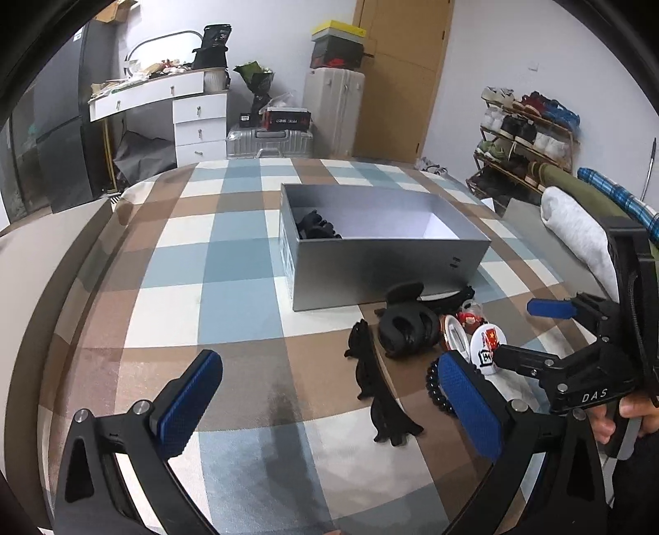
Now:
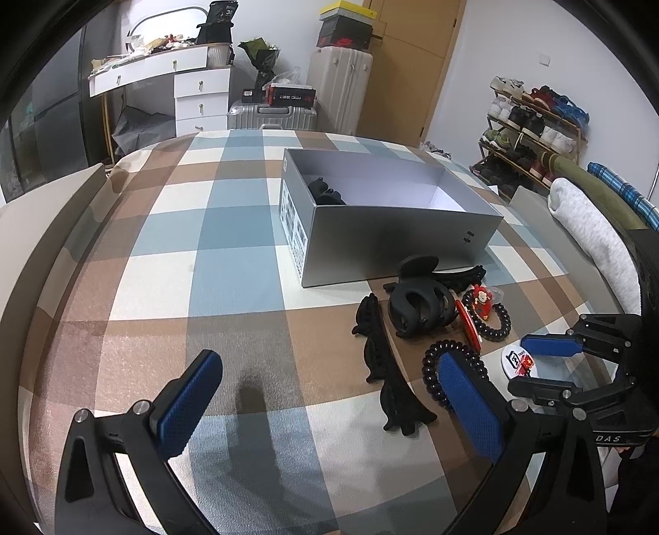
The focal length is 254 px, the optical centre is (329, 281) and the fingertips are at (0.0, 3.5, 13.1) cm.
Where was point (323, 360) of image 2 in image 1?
[319, 381]
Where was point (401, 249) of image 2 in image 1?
[391, 275]
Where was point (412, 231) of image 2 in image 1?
[401, 259]
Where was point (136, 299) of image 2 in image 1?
[148, 329]
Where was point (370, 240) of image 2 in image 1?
[360, 269]
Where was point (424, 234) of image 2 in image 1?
[412, 261]
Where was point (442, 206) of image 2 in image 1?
[434, 233]
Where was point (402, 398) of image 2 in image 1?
[390, 413]
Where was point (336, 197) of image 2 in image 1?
[327, 229]
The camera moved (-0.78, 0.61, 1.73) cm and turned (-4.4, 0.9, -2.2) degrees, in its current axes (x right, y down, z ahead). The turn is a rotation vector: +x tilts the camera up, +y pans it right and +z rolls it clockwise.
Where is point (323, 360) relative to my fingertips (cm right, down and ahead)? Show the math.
Same point in image 1: (319, 381)
Lens distortion: too large to triangulate
Depth ≈ 14.0 cm
Right of the camera = (x − centre x) × depth ÷ focal length = (323 − 329) × 14.0 ÷ 254 = -0.3 cm
Down from the camera = (y − centre y) × depth ÷ focal length = (360 − 281) × 14.0 ÷ 254 = 4.4 cm
Offset = (right, down, depth) − fingertips = (-0.3, 4.4, 14.0) − (0.0, 3.5, 13.1) = (-0.3, 0.9, 0.9) cm
If I closed now, would that point be between the fingertips? maybe
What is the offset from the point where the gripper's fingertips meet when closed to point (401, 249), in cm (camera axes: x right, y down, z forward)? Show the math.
Same point in image 1: (391, 275)
Lens distortion: too large to triangulate
Depth ≈ 17.4 cm
Right of the camera ≈ 5.1 cm
Down from the camera ≈ -2.3 cm
Offset = (right, down, depth) − fingertips = (5.1, -2.3, 17.4) − (0.0, 3.5, 13.1) = (5.1, -5.8, 4.3) cm
If I closed now, would that point be between the fingertips? no
